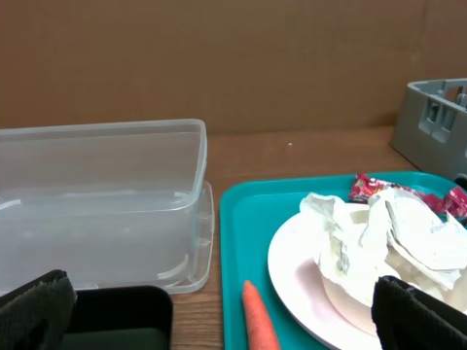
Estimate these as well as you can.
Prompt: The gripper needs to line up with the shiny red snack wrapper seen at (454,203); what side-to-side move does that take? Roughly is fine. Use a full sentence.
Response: The lateral move that lines the hand up with the shiny red snack wrapper seen at (454,203) is 0.25 m to the right.

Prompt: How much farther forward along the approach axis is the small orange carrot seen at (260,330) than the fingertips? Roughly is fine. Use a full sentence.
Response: The approach depth from the fingertips to the small orange carrot seen at (260,330) is about 0.09 m.

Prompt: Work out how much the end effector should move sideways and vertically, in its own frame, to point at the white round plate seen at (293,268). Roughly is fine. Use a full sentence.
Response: To line the gripper up with the white round plate seen at (293,268) in its own frame, it should move 0.07 m to the right and 0.14 m down.

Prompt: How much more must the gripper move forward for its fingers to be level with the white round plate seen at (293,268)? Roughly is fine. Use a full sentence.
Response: Counting only the direction the gripper points, the white round plate seen at (293,268) is ahead of the jaw tips by 0.16 m.

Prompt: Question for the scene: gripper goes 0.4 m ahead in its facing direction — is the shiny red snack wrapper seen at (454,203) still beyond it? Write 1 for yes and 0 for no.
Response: 0

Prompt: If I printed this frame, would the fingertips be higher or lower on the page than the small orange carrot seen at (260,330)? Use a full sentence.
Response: The fingertips are higher in the frame.

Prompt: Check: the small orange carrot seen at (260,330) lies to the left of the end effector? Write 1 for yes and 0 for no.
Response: 0

